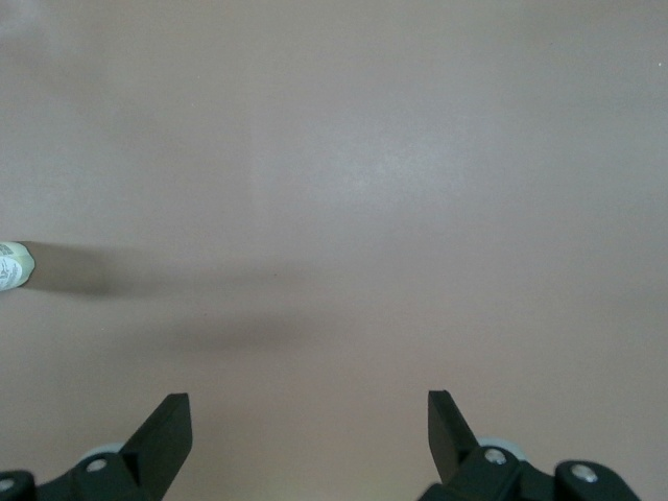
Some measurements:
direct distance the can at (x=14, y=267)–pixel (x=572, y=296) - 86 centimeters
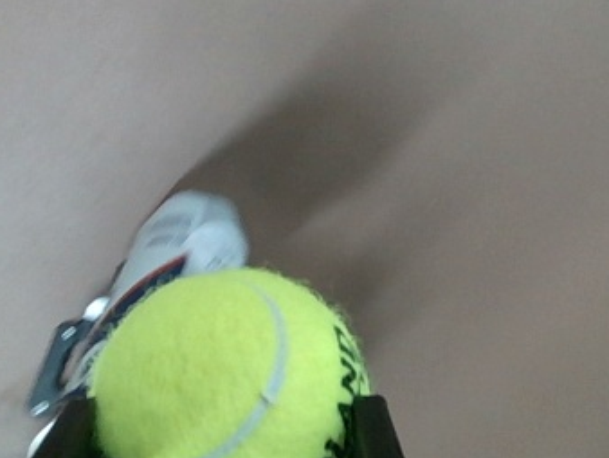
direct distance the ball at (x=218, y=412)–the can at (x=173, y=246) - 28 centimeters
